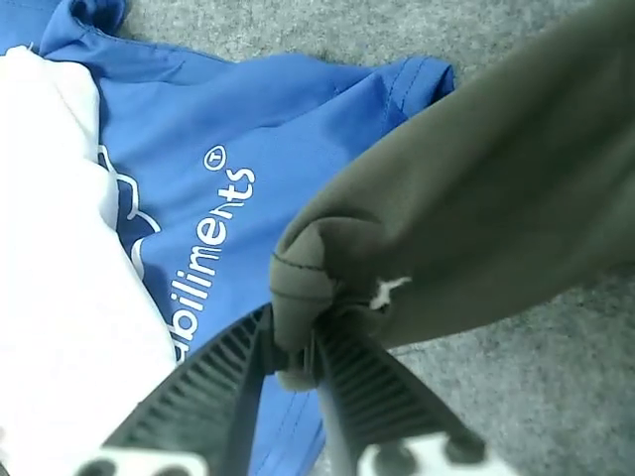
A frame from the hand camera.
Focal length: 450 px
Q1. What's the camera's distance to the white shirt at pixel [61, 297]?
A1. 0.211 m

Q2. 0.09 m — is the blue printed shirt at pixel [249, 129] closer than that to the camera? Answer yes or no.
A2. No

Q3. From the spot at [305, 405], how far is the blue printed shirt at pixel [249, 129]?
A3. 0.129 m

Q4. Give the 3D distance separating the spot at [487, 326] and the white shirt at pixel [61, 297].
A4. 0.195 m

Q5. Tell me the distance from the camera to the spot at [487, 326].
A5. 0.196 m

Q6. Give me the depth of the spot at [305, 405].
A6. 0.205 m

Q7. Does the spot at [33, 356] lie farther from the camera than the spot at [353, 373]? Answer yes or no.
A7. Yes

